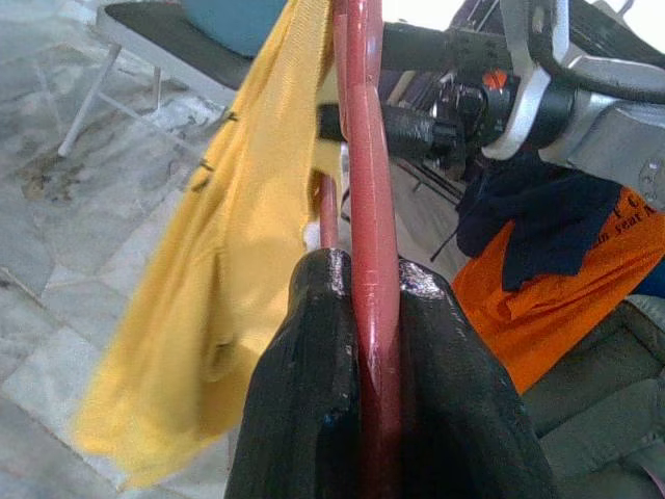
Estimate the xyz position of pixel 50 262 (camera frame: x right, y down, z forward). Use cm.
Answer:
(-57.6, 2.9, 84.7)

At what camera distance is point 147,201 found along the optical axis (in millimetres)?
1063

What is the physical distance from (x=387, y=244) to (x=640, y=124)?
23.4 cm

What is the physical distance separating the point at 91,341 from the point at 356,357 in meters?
0.892

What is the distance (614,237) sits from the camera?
0.600 metres

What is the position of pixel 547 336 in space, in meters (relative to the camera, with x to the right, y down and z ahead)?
(0.333, 0.138, 0.651)

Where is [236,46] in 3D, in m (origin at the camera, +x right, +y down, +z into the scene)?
(-0.242, -0.499, 1.033)

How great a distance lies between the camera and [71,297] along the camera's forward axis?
32.63 inches

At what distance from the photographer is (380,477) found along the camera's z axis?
6.1 centimetres

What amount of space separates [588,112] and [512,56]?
5.6 centimetres

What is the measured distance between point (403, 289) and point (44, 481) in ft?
2.680

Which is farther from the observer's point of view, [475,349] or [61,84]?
[61,84]

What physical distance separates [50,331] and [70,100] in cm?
68.5

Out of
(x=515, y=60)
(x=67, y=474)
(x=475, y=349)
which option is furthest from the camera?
(x=67, y=474)

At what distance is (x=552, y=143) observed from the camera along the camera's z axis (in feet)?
0.852

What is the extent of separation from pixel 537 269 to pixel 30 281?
3.015 feet

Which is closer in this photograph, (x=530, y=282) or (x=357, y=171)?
(x=357, y=171)

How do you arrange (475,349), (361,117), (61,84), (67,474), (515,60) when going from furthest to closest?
(61,84), (67,474), (515,60), (361,117), (475,349)

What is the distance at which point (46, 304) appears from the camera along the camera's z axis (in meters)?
0.799

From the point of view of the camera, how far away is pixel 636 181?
0.247 meters

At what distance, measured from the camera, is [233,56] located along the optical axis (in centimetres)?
102.4

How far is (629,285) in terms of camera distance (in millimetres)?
574

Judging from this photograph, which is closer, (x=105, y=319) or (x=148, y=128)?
(x=105, y=319)
